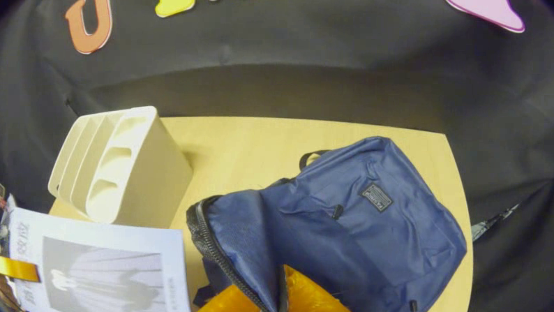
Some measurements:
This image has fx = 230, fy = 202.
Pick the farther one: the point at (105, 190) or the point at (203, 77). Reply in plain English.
Out of the point at (105, 190) and the point at (203, 77), the one further from the camera is the point at (203, 77).

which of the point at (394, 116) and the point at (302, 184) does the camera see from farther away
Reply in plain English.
When the point at (394, 116) and the point at (302, 184) are compared by camera distance, the farther is the point at (394, 116).

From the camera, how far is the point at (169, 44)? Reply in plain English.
The camera sees the point at (169, 44) at a depth of 417 millimeters.

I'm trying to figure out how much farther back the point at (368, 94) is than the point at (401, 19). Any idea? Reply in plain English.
Behind the point at (401, 19), at a greater camera distance, sits the point at (368, 94), by 149 millimeters.

